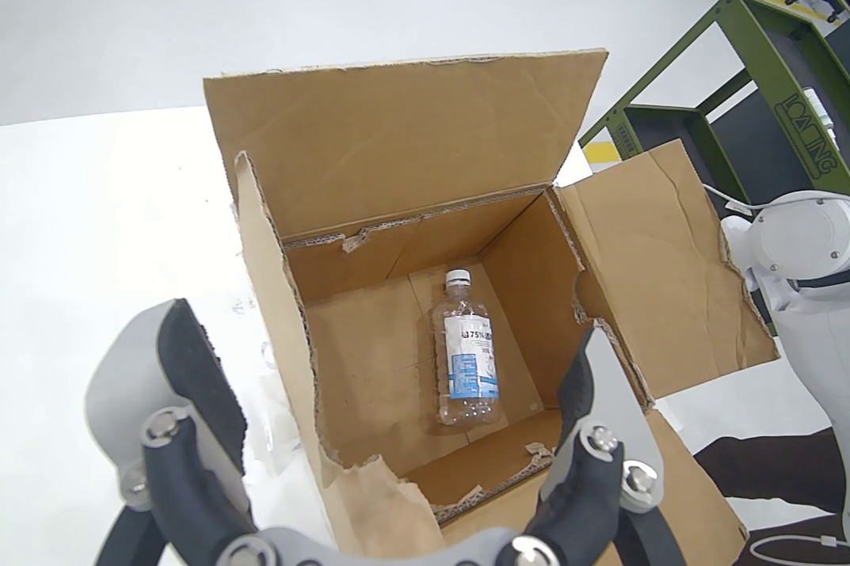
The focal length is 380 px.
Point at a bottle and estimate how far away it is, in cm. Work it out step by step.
Position in the image: (466, 371)
Endpoints: (436, 350), (493, 347)
Span in the image = sqrt((493 - 436)^2 + (350 - 347)^2) = 57 px
Actual span ≈ 6.0 cm
Distance from the camera = focal length * actual span / span in the image = 380 * 6.0 / 57 = 40.0 cm
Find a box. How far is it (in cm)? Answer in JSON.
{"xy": [371, 180], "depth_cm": 28.4}
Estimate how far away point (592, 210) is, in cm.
37.6
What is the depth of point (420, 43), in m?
1.48
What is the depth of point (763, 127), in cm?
108.9
